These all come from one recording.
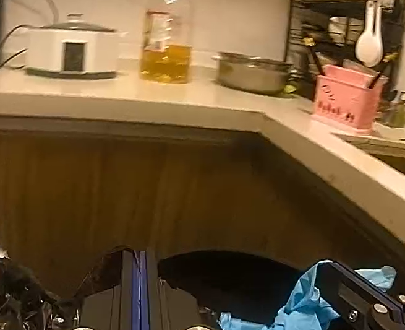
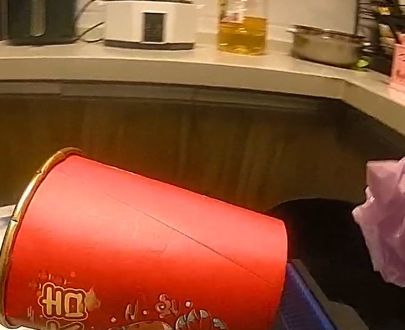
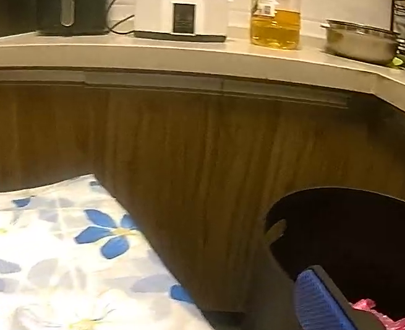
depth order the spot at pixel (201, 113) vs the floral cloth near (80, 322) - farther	spot at pixel (201, 113)
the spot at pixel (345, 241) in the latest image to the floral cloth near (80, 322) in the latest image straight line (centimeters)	28.5
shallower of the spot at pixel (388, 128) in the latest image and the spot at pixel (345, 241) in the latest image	spot at pixel (345, 241) in the latest image
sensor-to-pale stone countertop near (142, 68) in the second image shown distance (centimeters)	77.2
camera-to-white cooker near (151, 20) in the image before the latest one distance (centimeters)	96.2
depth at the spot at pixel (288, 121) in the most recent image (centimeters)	83.3
